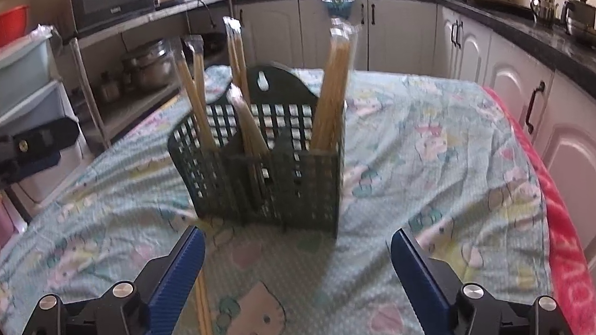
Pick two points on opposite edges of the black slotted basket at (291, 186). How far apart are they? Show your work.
Actual size ≈ 17.6 cm
Edge pixels: (248, 222), (268, 65)
Apparent size = √((268 − 248)² + (222 − 65)²) = 158 px
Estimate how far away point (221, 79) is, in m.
0.722
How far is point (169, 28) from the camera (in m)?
1.601
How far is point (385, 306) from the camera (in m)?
0.225
